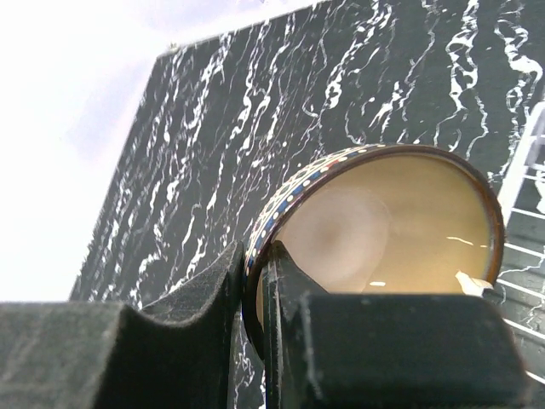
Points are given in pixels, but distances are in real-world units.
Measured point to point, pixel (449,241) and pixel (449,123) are 0.26 metres apart.
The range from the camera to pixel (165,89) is 0.77 metres.
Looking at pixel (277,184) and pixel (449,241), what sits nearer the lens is pixel (449,241).
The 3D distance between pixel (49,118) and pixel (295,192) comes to 0.79 metres.
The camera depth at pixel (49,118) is 0.71 metres.
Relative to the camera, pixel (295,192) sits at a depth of 0.12 metres.
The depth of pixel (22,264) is 0.72 metres.
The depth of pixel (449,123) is 0.36 metres.
